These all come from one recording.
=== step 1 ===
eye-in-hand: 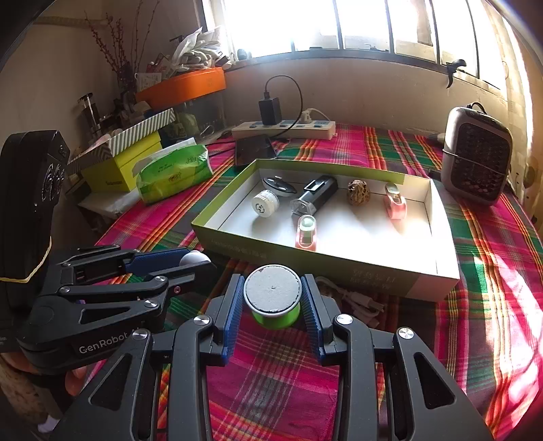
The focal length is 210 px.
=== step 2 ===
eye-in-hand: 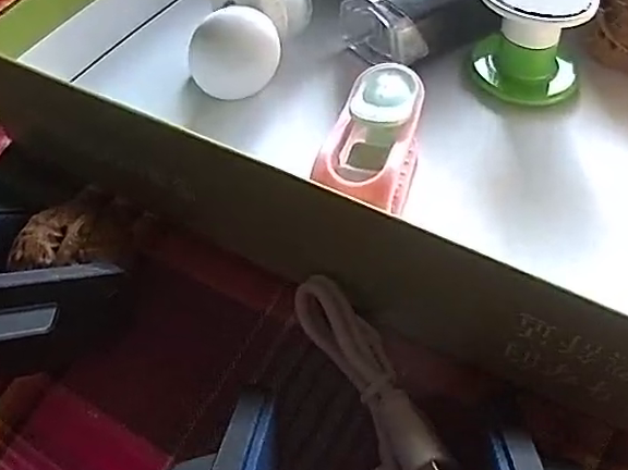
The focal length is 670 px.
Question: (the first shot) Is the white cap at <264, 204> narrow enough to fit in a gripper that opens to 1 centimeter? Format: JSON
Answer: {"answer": false}

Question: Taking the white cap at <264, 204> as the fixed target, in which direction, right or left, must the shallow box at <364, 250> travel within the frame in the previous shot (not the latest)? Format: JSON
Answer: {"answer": "left"}

